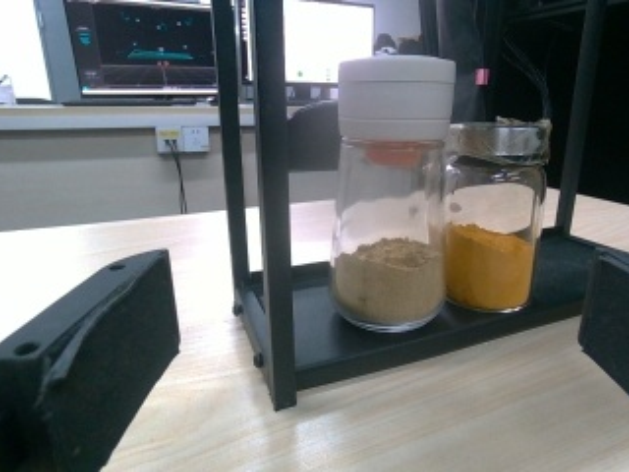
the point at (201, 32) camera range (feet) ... 5.9
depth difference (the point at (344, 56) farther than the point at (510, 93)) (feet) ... 1.2
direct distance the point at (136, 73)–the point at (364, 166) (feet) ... 6.0
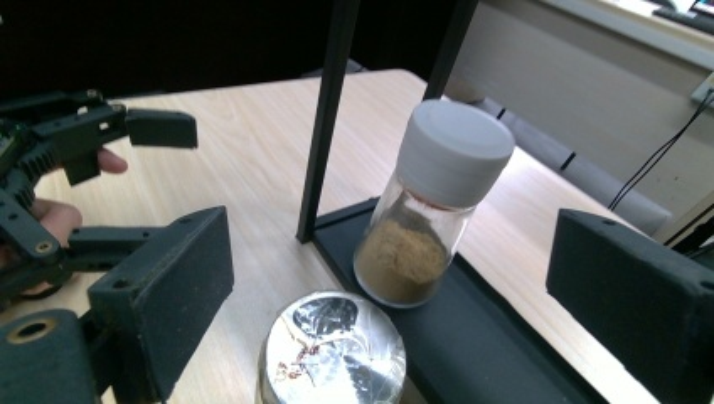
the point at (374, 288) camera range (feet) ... 1.0
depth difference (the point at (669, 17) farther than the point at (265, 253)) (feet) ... 3.0
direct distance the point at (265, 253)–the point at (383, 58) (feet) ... 4.5
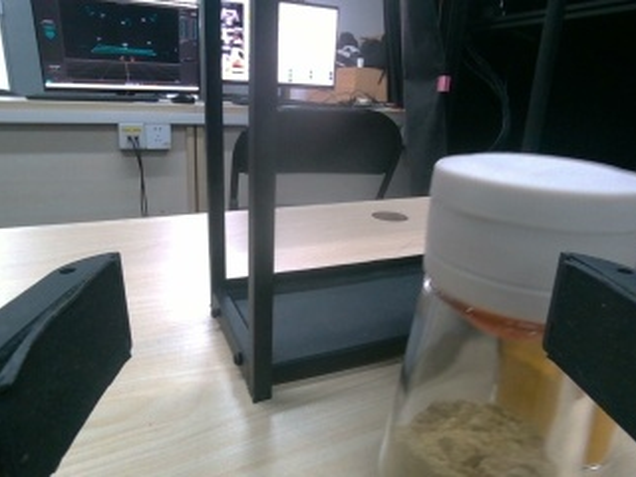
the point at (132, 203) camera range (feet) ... 5.2
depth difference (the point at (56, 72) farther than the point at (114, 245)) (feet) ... 3.8
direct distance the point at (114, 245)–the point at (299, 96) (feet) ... 5.9
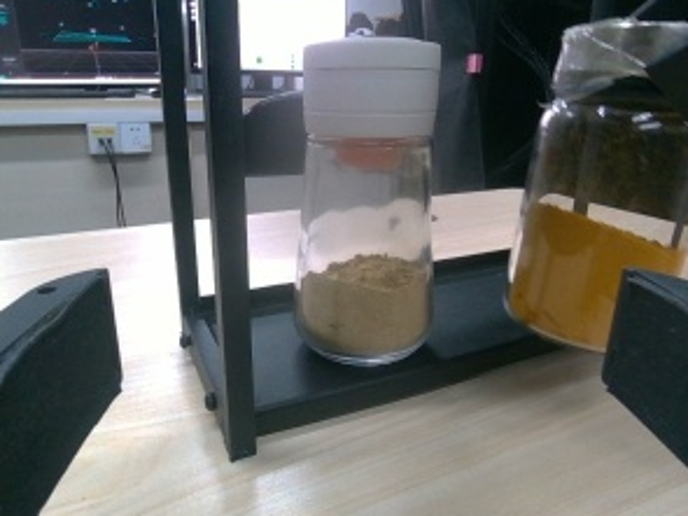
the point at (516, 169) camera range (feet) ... 5.5
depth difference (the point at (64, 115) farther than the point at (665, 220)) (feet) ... 3.8
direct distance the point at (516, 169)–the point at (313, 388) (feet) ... 5.3
